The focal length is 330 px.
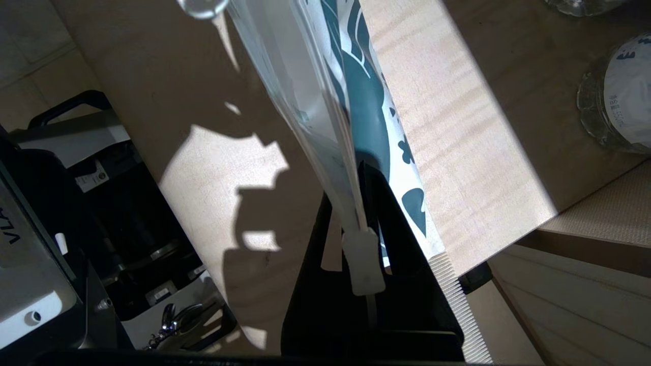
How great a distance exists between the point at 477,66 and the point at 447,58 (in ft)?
0.07

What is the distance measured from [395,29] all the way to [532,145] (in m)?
0.11

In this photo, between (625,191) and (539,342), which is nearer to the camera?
(625,191)

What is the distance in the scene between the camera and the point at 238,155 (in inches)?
7.38

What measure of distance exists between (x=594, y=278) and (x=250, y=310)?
2.042 feet

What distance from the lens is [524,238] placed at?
222mm

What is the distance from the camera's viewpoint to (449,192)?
19.9cm

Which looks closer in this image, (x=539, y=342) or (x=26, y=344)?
(x=26, y=344)

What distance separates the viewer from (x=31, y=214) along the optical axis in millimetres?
284

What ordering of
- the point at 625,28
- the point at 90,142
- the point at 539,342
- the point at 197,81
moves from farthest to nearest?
the point at 539,342, the point at 90,142, the point at 625,28, the point at 197,81

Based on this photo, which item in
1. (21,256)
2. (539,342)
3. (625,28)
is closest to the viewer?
(625,28)

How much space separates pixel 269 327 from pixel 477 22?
0.22 metres

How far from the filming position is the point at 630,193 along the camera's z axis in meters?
0.19

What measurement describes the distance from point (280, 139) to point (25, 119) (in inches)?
43.74

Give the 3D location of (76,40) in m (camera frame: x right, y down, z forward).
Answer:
(-0.150, -0.084, 0.193)

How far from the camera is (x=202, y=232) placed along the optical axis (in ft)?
0.63

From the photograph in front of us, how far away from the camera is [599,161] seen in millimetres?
208

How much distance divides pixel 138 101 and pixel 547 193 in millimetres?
253

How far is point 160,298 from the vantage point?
28.47 inches

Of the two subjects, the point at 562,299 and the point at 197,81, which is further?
the point at 562,299

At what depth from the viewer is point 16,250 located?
0.831ft

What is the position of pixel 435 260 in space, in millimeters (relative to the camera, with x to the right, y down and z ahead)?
(64, 48, 196)

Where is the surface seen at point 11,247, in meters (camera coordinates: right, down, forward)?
(-0.246, 0.052, 0.251)
